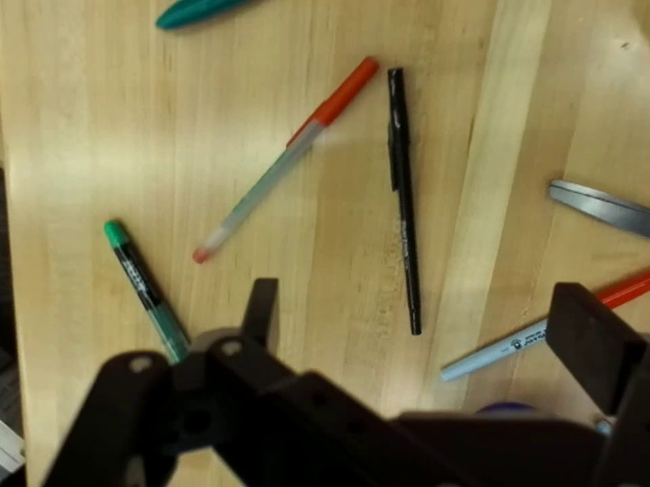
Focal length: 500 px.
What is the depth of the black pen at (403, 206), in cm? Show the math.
Real size ~ 15.2 cm
Edge pixels: (394, 68), (412, 334)
Size in pixels = sqrt((412 - 394)**2 + (334 - 68)**2) = 267 px
Depth = focal length * real size / size in pixels = 500 * 15.2 / 267 = 28.5 cm
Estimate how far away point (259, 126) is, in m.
0.27
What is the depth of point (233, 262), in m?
0.30
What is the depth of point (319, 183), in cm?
28.0
